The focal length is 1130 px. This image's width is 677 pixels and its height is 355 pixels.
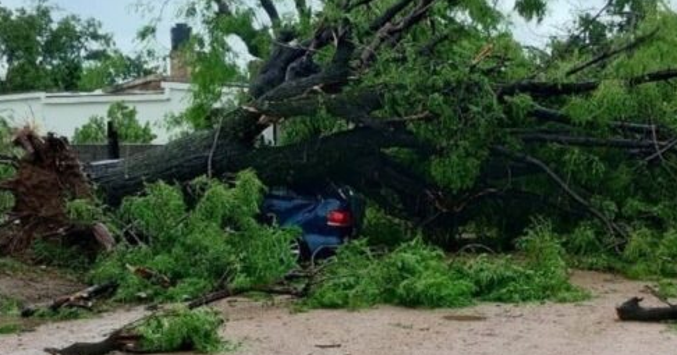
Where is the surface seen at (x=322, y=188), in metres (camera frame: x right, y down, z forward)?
(-0.18, 0.12, 12.78)

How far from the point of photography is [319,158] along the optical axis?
12.8 meters

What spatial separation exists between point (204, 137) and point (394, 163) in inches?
86.3

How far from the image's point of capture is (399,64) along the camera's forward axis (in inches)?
478

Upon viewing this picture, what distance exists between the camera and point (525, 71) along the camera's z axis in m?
12.1

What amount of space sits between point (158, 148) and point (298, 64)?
1.95 m

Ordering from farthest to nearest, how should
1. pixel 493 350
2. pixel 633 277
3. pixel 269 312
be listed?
pixel 633 277, pixel 269 312, pixel 493 350

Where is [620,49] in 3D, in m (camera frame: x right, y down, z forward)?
(2.94, -1.34, 11.64)

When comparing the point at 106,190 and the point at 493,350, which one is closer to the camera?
the point at 493,350

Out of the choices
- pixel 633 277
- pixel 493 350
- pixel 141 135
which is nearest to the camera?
pixel 493 350

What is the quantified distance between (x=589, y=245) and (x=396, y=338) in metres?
4.42

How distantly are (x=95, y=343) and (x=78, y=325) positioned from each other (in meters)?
1.60

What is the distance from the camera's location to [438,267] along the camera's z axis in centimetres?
990

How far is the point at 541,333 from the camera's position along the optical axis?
8055mm

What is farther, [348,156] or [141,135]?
[141,135]

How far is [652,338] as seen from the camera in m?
7.75

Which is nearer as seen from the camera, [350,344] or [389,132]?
[350,344]

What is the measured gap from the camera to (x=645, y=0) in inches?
475

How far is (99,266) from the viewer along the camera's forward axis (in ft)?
34.2

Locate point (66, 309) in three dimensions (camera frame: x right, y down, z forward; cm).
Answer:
(-218, 106, 931)

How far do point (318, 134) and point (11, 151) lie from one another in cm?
328

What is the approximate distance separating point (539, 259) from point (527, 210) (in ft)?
7.20

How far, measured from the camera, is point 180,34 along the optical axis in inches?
653
